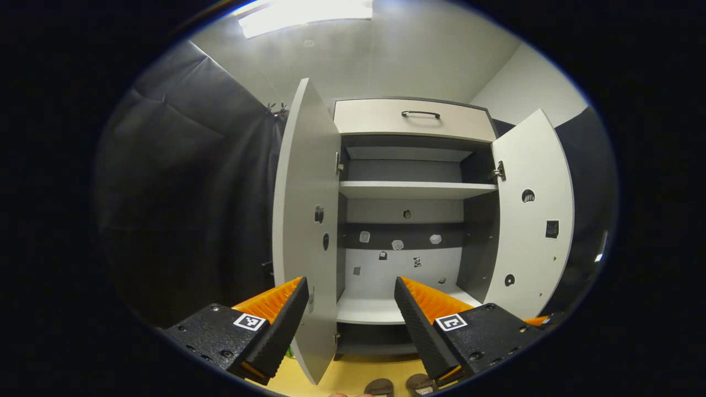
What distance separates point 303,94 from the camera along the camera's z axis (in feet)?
0.762

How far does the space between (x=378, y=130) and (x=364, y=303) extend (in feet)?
2.087

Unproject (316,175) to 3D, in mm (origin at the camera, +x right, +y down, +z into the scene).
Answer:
(-66, -52, 319)

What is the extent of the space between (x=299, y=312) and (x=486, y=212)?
1.931ft

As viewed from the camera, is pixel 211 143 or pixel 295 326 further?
pixel 211 143

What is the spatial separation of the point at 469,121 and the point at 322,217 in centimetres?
52.8

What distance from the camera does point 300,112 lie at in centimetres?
23.4

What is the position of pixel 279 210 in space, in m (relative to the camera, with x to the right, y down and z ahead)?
(-0.092, 0.015, 0.208)

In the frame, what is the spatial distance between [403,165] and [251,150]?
71.4 cm

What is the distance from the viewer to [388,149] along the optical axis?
556 millimetres

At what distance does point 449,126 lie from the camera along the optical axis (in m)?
0.410

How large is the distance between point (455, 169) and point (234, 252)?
1007 mm

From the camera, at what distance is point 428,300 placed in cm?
9.7

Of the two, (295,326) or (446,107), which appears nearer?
(295,326)

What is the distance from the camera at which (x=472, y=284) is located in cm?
45.8

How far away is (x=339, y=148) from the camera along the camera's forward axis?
0.485 metres

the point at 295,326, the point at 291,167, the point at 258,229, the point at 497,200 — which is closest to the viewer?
the point at 295,326

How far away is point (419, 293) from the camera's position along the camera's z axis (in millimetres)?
109

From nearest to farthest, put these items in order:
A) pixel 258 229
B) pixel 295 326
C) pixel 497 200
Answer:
pixel 295 326 → pixel 497 200 → pixel 258 229

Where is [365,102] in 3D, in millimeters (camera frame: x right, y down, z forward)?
(38, -328, 452)

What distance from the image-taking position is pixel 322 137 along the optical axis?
0.340 metres

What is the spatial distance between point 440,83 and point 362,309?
7.769 feet
